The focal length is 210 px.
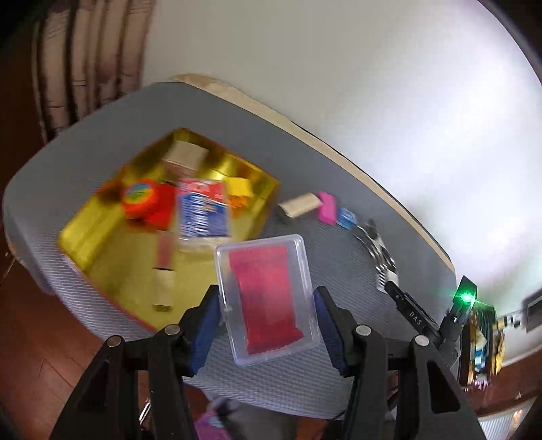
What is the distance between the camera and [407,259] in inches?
16.41

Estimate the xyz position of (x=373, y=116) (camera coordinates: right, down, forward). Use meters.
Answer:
(0.278, -0.306, 0.427)

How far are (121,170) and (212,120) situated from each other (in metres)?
0.259

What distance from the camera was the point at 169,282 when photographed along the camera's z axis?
0.685 feet

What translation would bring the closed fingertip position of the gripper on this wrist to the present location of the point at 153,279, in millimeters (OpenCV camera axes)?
(-126, 16, 72)

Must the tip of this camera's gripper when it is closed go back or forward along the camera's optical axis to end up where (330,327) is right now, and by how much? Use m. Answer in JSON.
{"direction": "back", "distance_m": 0.047}

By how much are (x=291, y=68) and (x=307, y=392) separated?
657mm

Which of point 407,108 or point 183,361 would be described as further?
point 407,108

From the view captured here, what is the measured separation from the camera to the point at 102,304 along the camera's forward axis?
0.543 feet

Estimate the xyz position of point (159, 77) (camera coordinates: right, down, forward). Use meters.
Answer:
(-0.385, -0.558, 0.510)

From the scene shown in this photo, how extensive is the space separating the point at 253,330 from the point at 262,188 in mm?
230

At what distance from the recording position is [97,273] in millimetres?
173

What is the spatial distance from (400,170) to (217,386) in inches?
25.67

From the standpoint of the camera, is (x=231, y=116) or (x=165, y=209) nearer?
(x=165, y=209)

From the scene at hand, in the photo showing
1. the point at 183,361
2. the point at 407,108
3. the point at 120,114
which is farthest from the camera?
the point at 407,108

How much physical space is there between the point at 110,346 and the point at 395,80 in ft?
2.049

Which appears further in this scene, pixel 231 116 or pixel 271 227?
pixel 231 116

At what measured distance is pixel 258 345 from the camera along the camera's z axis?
0.105 metres

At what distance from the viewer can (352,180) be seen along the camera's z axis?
18.67 inches

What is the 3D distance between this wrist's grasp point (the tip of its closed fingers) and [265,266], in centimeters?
2.3

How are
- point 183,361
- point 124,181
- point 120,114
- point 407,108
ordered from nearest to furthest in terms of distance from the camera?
1. point 183,361
2. point 124,181
3. point 120,114
4. point 407,108

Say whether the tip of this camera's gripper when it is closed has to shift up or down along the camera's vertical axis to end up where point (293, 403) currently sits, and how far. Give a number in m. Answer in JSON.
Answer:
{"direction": "down", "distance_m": 0.169}

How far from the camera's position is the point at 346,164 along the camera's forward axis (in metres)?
0.505

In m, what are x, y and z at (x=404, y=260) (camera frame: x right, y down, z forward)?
(0.321, 0.063, 0.408)

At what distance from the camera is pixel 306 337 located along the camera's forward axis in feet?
0.356

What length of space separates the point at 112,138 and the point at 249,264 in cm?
35.2

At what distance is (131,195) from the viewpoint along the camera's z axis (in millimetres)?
204
